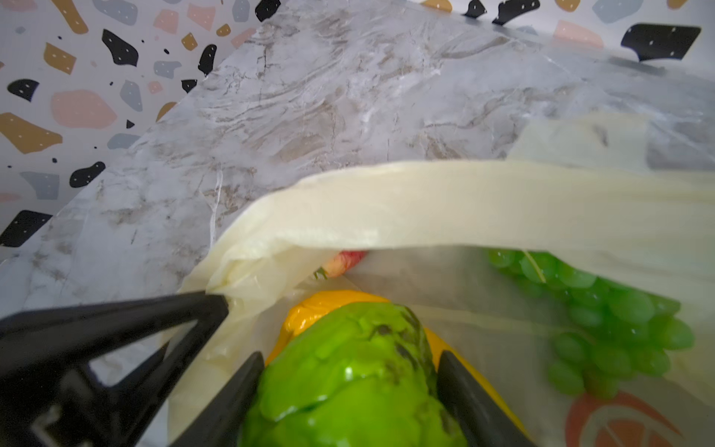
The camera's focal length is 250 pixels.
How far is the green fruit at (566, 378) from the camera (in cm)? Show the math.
True size ≈ 1.9 cm
Opposite edges: (560, 392), (573, 366)
Apparent size = √((573 - 560)² + (392 - 366)²) = 29 px
Depth = focal length × true size / apparent size = 250 × 1.9 / 29 = 16.4 cm
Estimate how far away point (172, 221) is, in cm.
28.3
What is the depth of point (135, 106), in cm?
38.3
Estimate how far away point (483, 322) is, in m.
0.194
